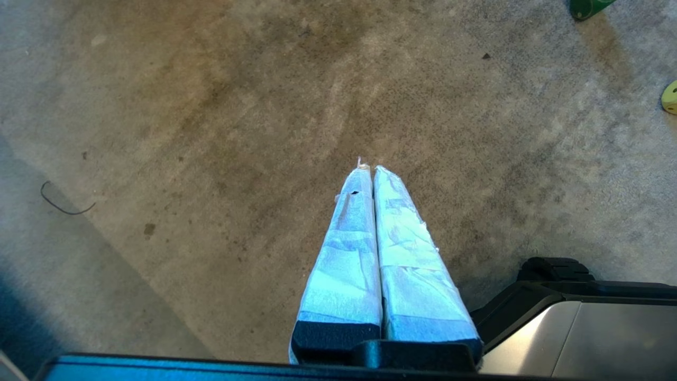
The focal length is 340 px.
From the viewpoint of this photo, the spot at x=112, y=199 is 23.8 inches away.
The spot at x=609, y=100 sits 23.2 inches from the camera.
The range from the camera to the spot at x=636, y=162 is 23.3 inches.
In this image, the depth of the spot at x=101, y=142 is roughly 23.7 inches.
